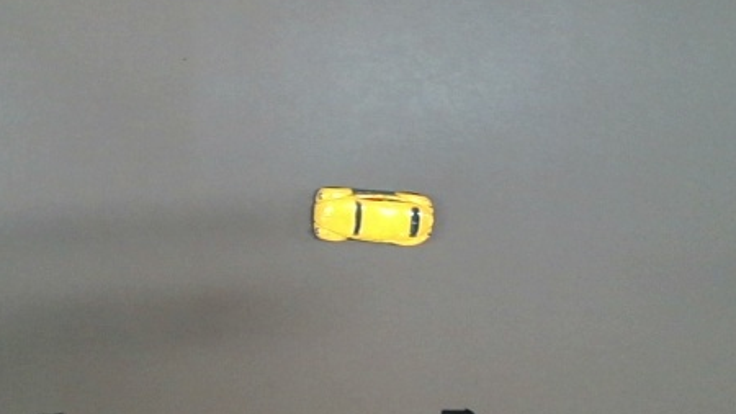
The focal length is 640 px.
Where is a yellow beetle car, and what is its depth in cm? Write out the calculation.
Location: (372, 216)
Opposite edges: (312, 212), (434, 220)
Size in pixels = √((434 - 312)² + (220 - 212)²) = 122 px
True size ≈ 10.7 cm
Depth = focal length · true size / size in pixels = 640 · 10.7 / 122 = 56.1 cm
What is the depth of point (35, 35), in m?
0.57
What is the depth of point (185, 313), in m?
0.59
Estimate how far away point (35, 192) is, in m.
0.58
